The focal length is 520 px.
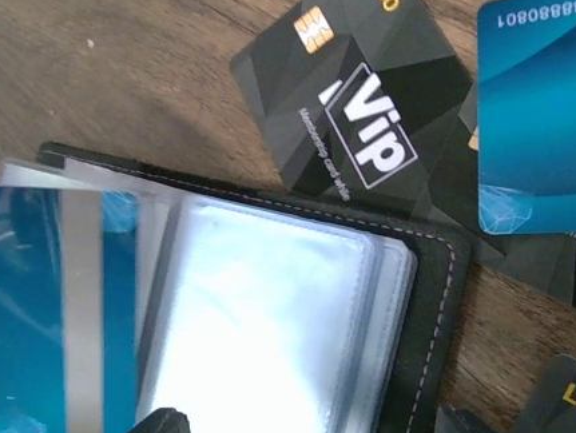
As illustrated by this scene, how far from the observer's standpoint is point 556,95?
111mm

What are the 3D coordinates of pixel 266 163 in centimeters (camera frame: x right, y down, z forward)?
(-0.6, -1.5, 14.8)

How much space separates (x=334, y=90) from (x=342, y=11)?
2.2 centimetres

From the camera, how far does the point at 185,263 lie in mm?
142

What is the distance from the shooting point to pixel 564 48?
4.41 inches

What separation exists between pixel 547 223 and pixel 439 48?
0.163 ft

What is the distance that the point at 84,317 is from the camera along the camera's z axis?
0.13 meters

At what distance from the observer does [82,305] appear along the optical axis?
0.13 m

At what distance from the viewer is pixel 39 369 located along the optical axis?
0.13m

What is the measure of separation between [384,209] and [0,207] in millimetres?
90

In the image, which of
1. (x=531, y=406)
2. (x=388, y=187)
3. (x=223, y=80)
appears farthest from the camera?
(x=223, y=80)

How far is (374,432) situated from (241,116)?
0.307 feet

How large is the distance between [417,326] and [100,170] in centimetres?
11.1

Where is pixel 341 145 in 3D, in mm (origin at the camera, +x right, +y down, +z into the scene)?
(14, -18, 137)

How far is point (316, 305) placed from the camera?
0.12m

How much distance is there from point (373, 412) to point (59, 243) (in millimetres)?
83

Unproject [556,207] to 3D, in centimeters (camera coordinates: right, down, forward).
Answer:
(5.7, -0.2, 10.8)

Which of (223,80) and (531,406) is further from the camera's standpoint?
(223,80)

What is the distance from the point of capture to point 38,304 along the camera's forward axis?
12.7 centimetres

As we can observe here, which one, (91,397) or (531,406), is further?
(91,397)

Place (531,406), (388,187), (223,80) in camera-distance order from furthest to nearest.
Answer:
(223,80), (388,187), (531,406)

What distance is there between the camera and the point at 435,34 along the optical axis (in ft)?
0.42
